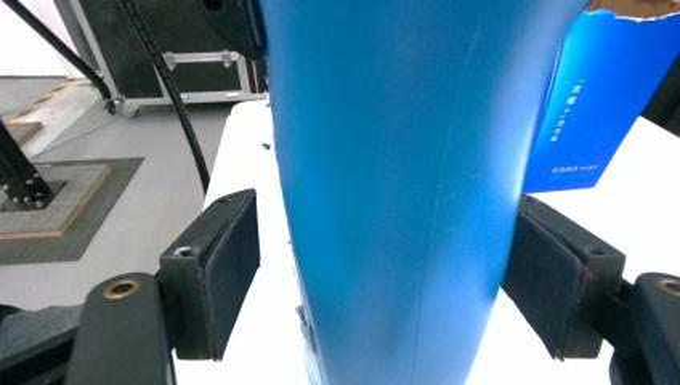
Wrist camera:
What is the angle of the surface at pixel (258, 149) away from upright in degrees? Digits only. 90
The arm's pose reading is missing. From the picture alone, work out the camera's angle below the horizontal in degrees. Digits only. 39
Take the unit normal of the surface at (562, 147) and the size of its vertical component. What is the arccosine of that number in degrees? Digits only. 87
